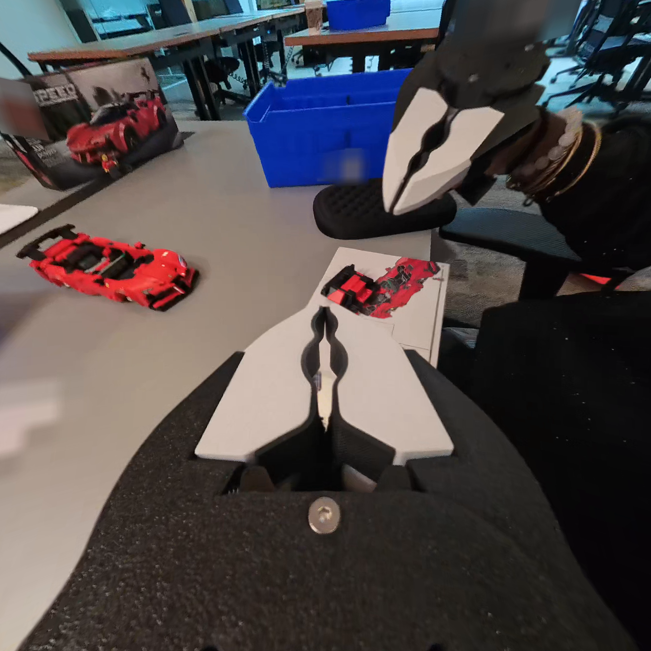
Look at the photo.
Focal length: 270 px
What's the depth of the surface at (614, 458) in this frame? Reply in plain English.
Answer:
Measured from the camera, the surface at (614, 458) is 0.154 m away.
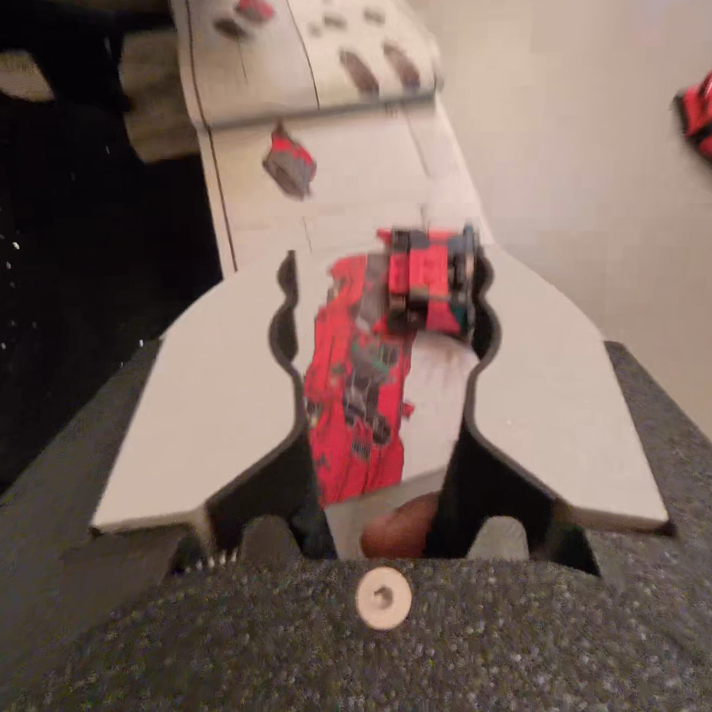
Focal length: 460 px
What's the depth of the surface at (307, 540) in this frame? Reply in plain English.
Answer:
Measured from the camera, the surface at (307, 540) is 0.184 m away.
